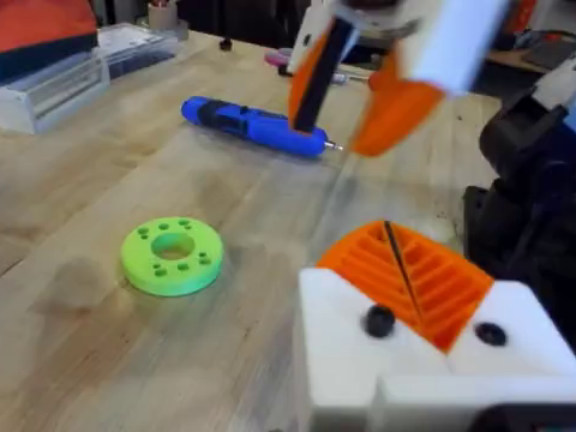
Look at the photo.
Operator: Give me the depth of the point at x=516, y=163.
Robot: Somewhere near 38.6 cm.
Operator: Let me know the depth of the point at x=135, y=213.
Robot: Roughly 44.6 cm from the viewpoint.
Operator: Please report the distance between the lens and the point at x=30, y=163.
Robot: Depth: 49.2 cm.
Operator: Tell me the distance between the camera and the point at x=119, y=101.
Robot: Roughly 65.0 cm.
